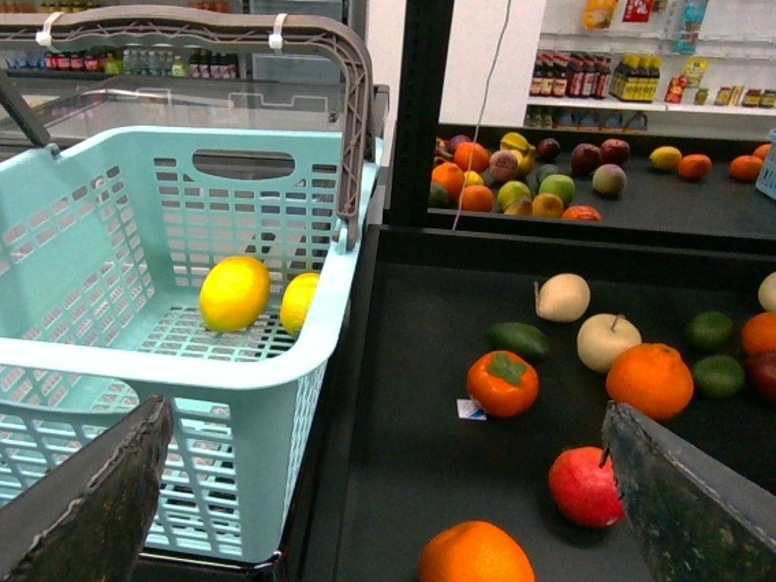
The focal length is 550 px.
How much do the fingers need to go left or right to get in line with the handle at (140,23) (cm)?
12.6 to the left
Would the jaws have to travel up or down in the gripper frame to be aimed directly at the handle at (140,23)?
up
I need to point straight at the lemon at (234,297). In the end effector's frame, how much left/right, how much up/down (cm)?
10.8 to the left, then 19.0 down
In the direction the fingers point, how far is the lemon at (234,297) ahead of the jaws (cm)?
38.1
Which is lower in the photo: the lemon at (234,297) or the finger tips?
the finger tips
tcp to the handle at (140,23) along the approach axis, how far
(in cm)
28.4
